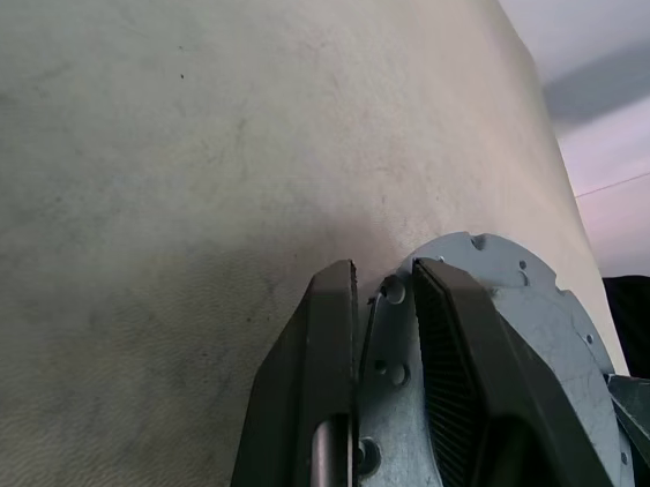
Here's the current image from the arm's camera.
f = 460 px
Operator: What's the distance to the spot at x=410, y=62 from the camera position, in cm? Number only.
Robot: 23.2
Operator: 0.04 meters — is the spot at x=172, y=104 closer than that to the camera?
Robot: no
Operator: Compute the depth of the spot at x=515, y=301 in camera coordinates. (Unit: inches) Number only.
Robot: 4.9
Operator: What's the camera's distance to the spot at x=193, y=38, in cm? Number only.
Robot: 11.2
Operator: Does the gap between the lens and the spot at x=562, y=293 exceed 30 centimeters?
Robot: no
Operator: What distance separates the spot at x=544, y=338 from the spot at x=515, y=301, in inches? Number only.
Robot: 0.5
